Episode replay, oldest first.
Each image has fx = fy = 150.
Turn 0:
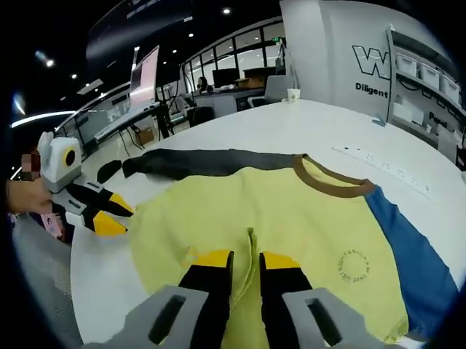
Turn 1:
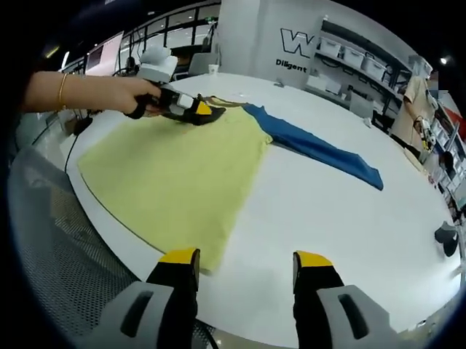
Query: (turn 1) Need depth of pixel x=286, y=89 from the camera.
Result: I'd say 76.2 centimetres.
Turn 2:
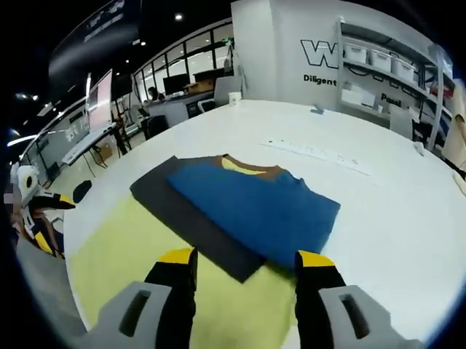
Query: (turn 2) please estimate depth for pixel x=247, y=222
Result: It's 19.7 centimetres away.
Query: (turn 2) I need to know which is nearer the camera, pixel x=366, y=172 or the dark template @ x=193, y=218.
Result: The dark template @ x=193, y=218.
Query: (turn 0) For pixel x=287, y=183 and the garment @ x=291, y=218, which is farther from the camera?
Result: I'd go with pixel x=287, y=183.
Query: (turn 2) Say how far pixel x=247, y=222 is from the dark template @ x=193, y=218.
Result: Straight line: 8.1 centimetres.
